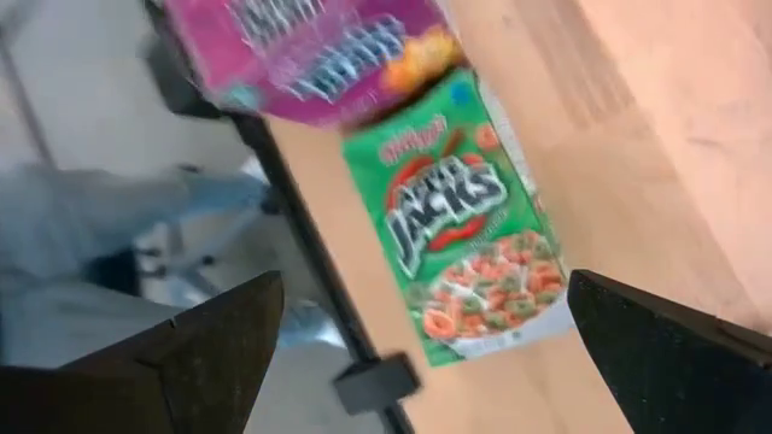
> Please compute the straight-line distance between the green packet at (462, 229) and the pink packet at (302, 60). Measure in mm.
Looks like 93 millimetres.
